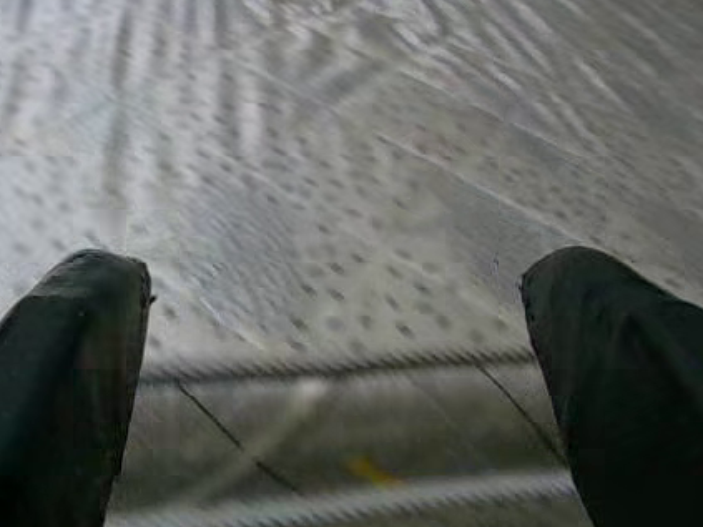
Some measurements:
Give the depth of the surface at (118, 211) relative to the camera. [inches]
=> roughly 13.2 inches
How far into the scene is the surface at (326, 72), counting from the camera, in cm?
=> roughly 49.0 centimetres
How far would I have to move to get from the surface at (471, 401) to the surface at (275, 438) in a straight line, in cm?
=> roughly 9.4 centimetres
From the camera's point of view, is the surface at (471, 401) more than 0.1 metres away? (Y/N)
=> Y
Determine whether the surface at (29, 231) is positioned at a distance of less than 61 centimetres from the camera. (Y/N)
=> Y
